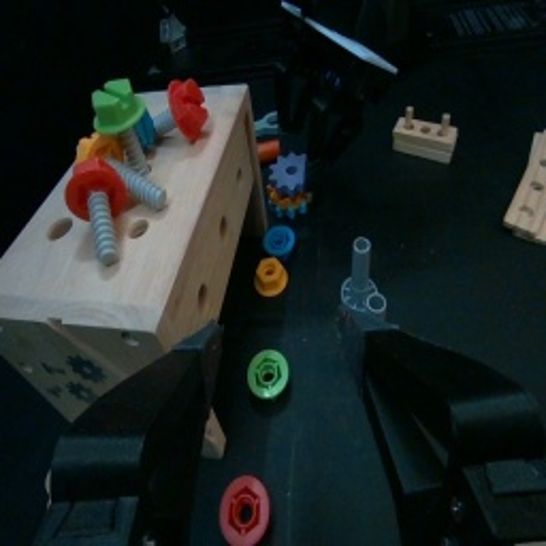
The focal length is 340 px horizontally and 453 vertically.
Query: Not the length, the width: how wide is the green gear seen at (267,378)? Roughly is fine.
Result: Approximately 3 centimetres
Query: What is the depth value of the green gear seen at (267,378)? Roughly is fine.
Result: Approximately 26 centimetres
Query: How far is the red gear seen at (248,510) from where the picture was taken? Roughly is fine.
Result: Approximately 21 centimetres
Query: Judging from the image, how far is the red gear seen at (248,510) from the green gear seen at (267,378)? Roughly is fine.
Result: Approximately 7 centimetres
